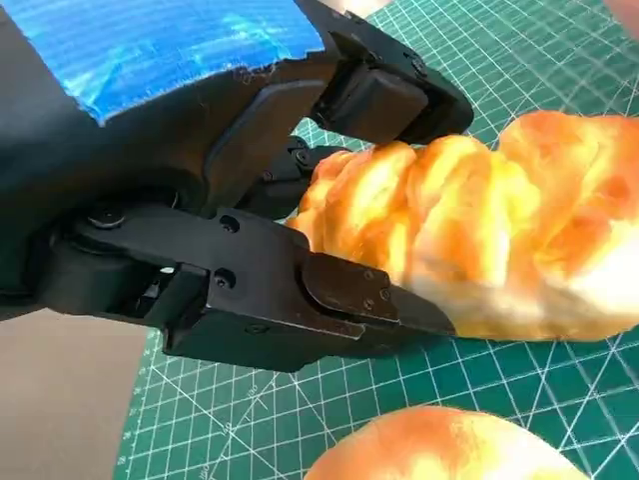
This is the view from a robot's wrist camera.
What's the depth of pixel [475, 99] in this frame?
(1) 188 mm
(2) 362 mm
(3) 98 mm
1
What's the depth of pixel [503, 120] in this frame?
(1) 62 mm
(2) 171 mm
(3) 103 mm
2
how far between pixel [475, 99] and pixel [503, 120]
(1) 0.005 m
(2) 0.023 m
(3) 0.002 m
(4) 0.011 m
2
